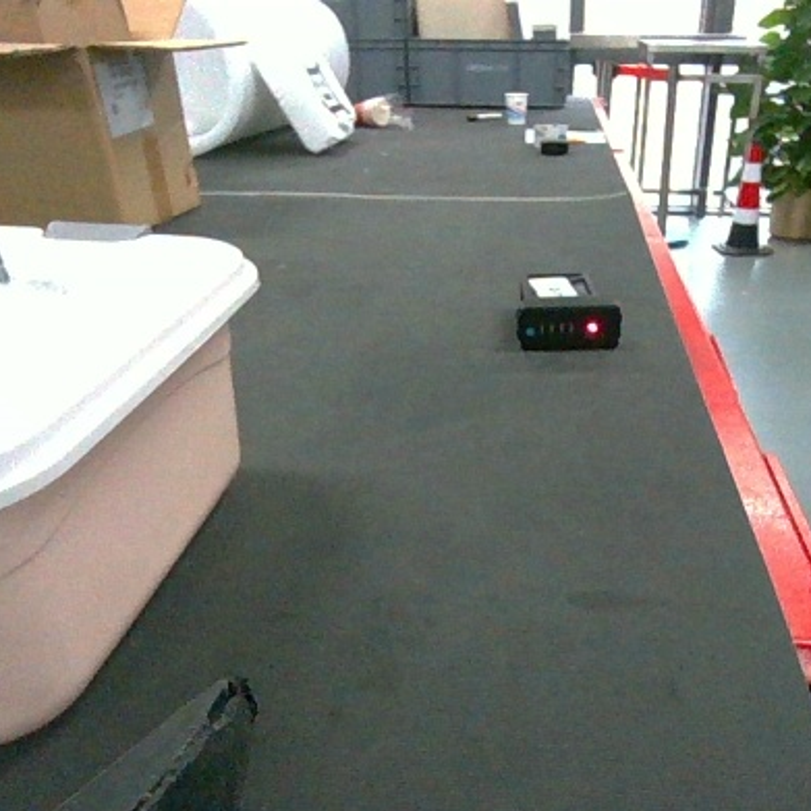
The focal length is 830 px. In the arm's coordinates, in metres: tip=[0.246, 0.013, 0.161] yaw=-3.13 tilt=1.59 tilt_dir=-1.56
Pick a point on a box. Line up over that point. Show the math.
Box: at (17, 561)
Spot straight below the gripper: below the image
Offset right in the image ≈ -0.204 m
Offset up in the image ≈ 0.196 m
Image right, in the arm's axes = (cos(yaw), sin(yaw)) = (cos(-3.13), sin(-3.13)) = (-1.000, -0.012)
Image up, in the arm's axes = (-sin(yaw), cos(yaw)) = (0.012, -1.000)
Move = offset right · image right + offset up · image up = -0.204 · (-1.000, -0.012) + 0.196 · (0.012, -1.000) = (0.206, -0.194) m
New position = tip + move = (0.246, 0.013) + (0.206, -0.194) = (0.452, -0.181) m
Distance to move = √(0.206² + (-0.194)²) = 0.283 m
Lined up before moving (within 0.02 m)? 0.283 ≥ 0.02, so no
